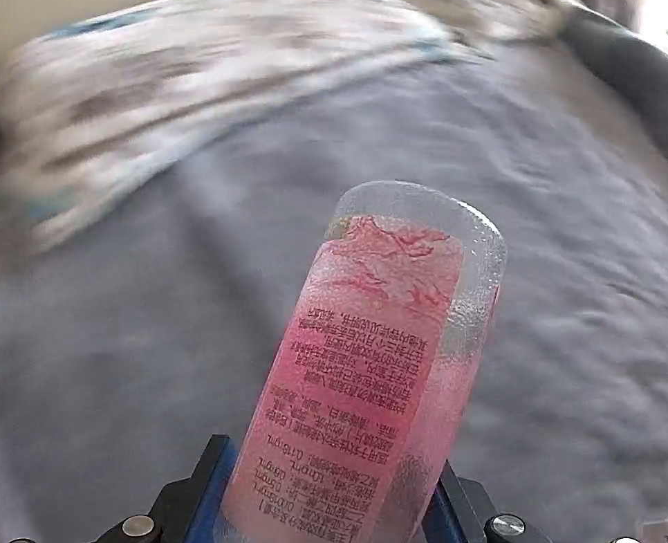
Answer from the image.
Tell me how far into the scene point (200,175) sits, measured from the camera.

That's 34.6 centimetres.

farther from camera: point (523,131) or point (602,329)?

Point (523,131).

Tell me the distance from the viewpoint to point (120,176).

Close to 30.1 centimetres.

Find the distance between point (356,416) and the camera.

Around 7.8 centimetres.

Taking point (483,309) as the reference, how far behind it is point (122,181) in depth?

That's about 21.5 centimetres.

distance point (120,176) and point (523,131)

My estimate is 47.3 centimetres.

